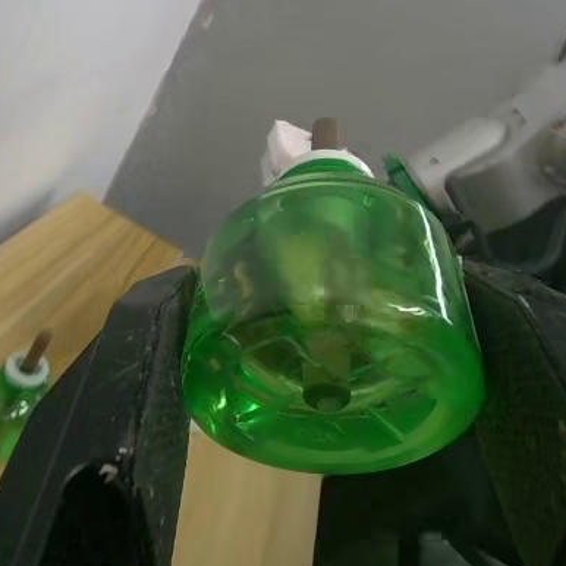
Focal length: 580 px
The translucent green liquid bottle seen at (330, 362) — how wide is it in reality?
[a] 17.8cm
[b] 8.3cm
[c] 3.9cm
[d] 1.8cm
c
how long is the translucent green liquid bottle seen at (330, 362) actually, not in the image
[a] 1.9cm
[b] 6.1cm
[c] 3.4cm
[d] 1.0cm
b
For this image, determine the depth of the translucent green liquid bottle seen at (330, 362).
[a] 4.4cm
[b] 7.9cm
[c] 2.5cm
b
